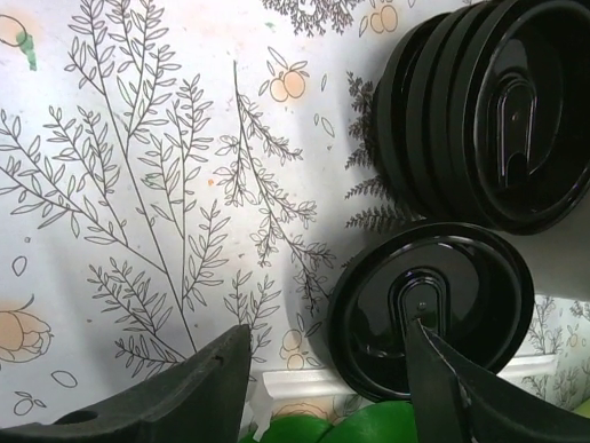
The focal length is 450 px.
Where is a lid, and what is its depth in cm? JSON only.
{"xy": [454, 277], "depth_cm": 20.0}
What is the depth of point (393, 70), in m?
0.17
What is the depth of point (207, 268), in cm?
17.0
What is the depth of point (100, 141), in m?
0.15
